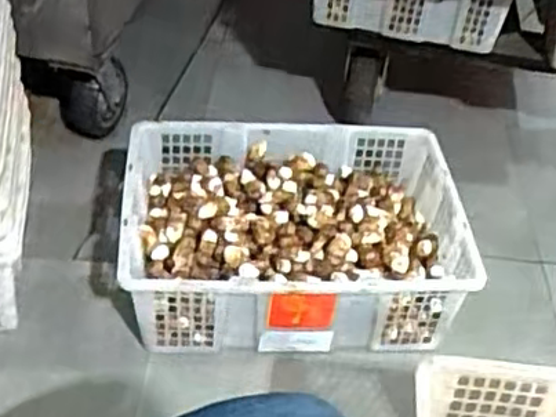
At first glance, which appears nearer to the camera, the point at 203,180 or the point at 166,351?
the point at 166,351

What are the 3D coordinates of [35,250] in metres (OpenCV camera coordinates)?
(-0.397, 0.070, 1.326)

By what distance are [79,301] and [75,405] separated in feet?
0.613

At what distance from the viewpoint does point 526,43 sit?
1.311 metres

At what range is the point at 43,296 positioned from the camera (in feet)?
4.023

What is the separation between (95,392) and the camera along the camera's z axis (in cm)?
109.0

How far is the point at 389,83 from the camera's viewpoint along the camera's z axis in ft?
5.086

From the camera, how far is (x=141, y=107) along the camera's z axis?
6.353 feet

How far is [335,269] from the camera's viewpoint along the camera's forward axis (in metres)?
1.096

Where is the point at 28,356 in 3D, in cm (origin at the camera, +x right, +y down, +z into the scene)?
(-34.8, 20.8, 112.5)

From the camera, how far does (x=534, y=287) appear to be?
1.297m

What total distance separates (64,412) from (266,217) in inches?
15.34

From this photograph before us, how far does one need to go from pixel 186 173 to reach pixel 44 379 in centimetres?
38.4

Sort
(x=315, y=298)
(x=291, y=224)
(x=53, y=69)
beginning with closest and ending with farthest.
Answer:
(x=315, y=298)
(x=291, y=224)
(x=53, y=69)

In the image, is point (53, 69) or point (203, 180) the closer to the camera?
point (203, 180)

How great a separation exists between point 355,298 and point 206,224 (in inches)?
10.00

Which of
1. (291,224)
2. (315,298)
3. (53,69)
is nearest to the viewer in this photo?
(315,298)

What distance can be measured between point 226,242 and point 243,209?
9.2 centimetres

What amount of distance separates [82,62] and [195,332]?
24.48 inches

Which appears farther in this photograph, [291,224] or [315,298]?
[291,224]

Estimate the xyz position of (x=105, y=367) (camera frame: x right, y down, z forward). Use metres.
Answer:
(-0.239, 0.222, 1.115)

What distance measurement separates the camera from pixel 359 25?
138.0 cm

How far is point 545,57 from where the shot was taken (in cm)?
133.4
